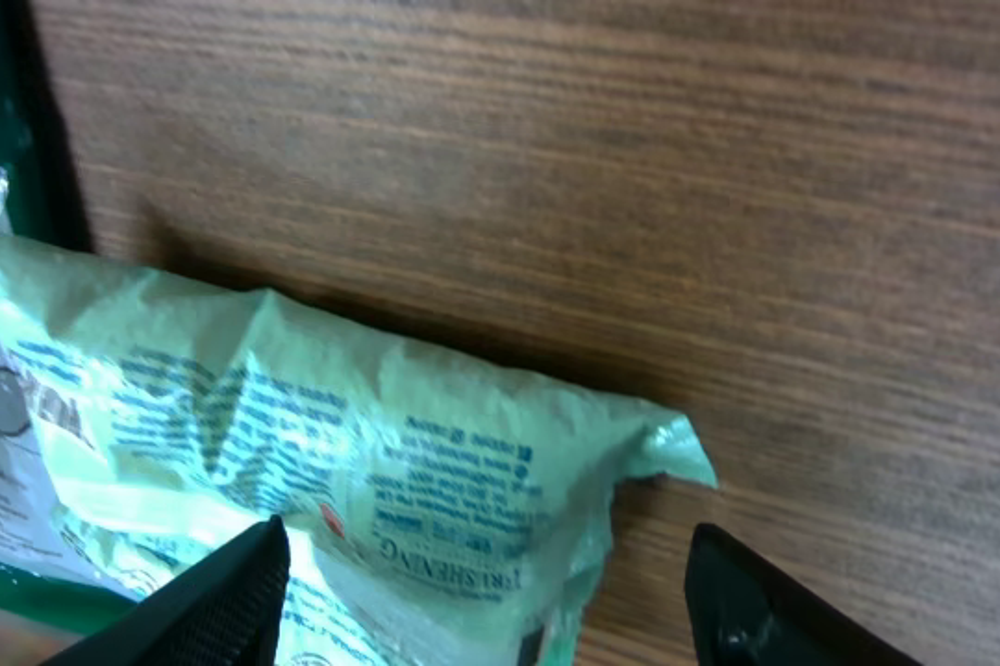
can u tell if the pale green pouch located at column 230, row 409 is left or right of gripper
left
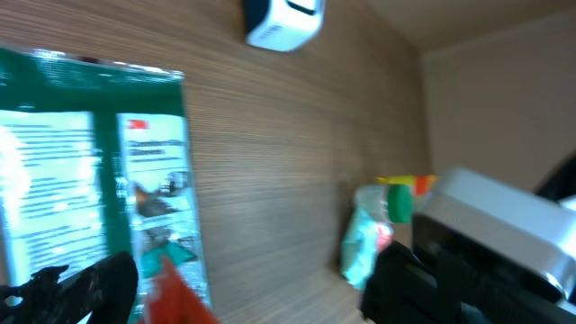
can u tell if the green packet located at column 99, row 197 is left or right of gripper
left
